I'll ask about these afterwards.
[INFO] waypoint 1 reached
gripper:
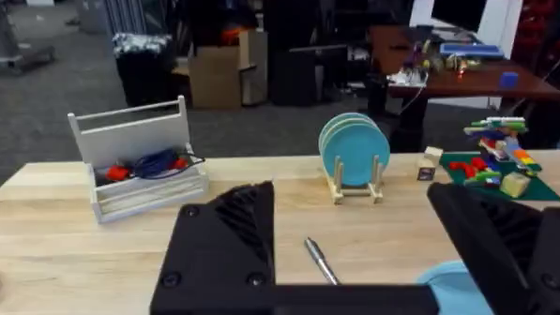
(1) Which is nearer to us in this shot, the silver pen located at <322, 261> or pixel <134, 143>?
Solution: silver pen located at <322, 261>
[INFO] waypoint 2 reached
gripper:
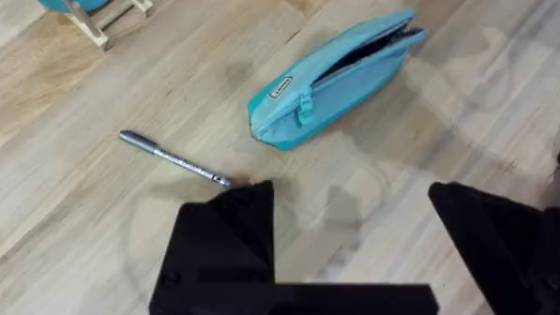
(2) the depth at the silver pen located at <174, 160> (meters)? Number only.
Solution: 0.40
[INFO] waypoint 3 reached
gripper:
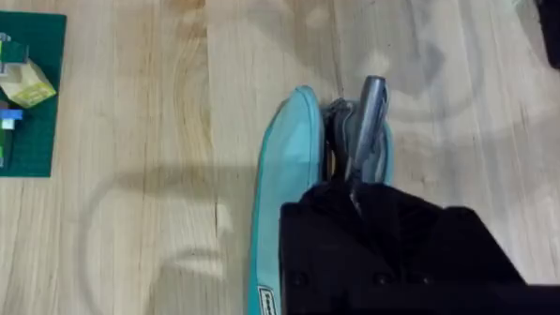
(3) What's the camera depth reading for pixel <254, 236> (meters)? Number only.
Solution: 0.31
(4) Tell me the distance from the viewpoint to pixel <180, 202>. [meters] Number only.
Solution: 0.32
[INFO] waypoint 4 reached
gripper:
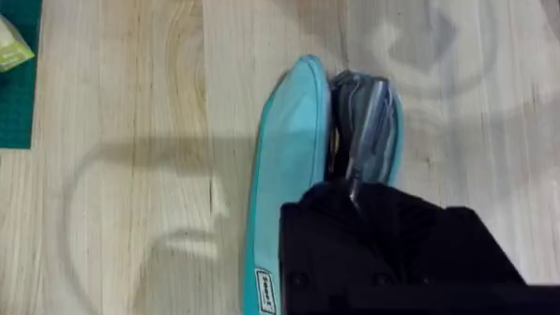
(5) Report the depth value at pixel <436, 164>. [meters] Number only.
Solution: 0.34
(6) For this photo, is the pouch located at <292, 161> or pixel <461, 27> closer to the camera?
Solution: pouch located at <292, 161>
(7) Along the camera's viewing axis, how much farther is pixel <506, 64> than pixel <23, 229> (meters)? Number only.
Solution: 0.08
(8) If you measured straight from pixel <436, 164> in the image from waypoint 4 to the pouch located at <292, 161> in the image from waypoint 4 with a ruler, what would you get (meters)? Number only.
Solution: 0.17
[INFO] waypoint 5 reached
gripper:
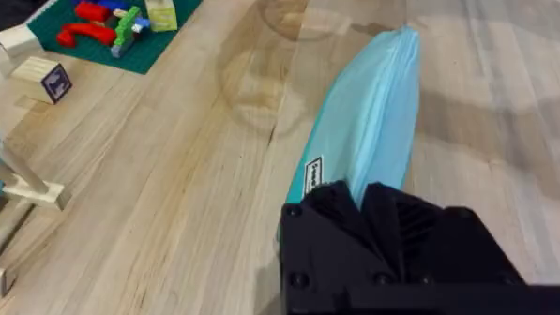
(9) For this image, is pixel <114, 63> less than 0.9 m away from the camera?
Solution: Yep.
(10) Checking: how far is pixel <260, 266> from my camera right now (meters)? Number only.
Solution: 0.25
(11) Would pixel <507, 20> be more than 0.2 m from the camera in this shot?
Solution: Yep.
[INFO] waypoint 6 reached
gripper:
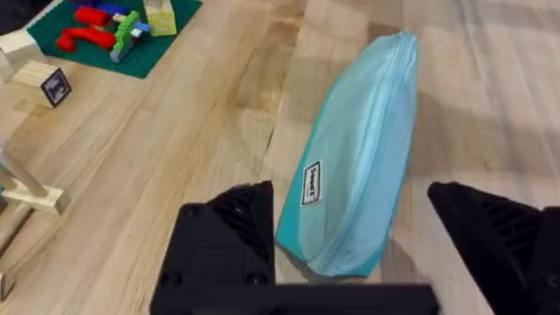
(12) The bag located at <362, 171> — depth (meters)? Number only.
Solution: 0.20
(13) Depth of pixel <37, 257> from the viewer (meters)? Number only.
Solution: 0.24
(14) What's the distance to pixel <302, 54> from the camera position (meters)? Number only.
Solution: 0.41
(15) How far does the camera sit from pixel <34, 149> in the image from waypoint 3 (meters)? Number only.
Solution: 0.31
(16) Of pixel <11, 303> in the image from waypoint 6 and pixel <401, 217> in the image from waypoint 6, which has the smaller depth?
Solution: pixel <11, 303> in the image from waypoint 6
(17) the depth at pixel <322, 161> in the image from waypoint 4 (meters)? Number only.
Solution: 0.23
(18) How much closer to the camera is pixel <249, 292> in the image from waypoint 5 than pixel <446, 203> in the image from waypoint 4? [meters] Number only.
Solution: 0.09
